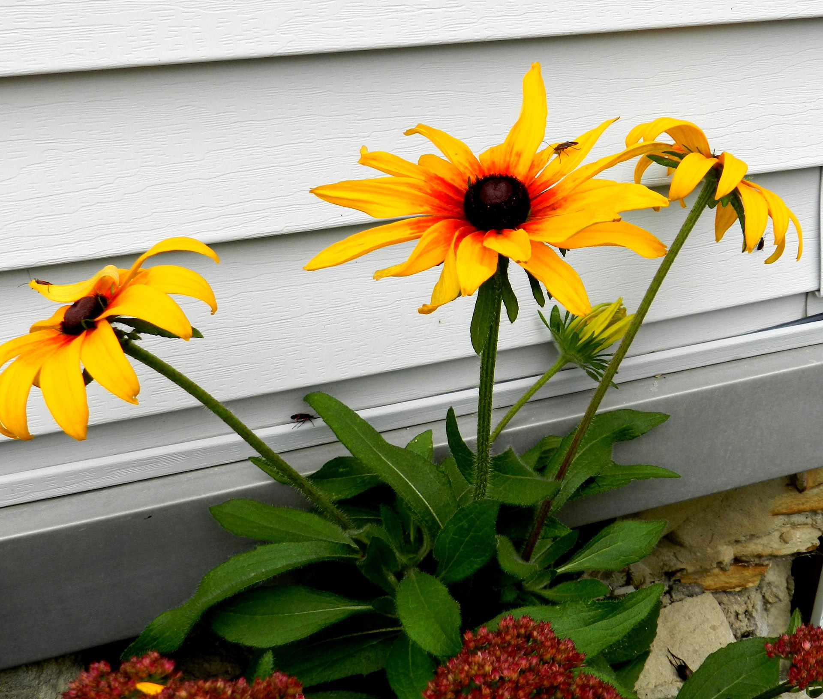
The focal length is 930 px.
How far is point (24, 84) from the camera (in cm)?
32.7
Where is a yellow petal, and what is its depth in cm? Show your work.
Location: (390, 197)
Edges: (309, 190), (461, 203)
Apparent size = √((461 − 309)² + (203 − 190)²) = 153 px
True size ≈ 4.5 cm
Distance from the camera = focal length × true size / apparent size = 930 × 4.5 / 153 = 27.4 cm
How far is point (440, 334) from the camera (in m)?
0.41
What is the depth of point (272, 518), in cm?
35.8
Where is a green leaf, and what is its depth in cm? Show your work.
Location: (230, 585)
Edges: (123, 653), (349, 546)
Apparent size = √((349 − 123)² + (653 − 546)²) = 250 px
True size ≈ 8.8 cm
Distance from the camera = focal length × true size / apparent size = 930 × 8.8 / 250 = 32.7 cm
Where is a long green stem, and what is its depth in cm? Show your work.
Location: (621, 352)
Edges: (523, 556), (710, 177)
Apparent size = √((710 − 523)² + (556 − 177)²) = 423 px
True size ≈ 14.7 cm
Distance from the camera = focal length × true size / apparent size = 930 × 14.7 / 423 = 32.3 cm
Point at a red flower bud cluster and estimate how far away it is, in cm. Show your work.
Location: (517, 666)
Edges: (438, 667), (616, 691)
Apparent size = √((616 − 438)² + (691 − 667)²) = 180 px
True size ≈ 5.3 cm
Distance from the camera = focal length × true size / apparent size = 930 × 5.3 / 180 = 27.4 cm
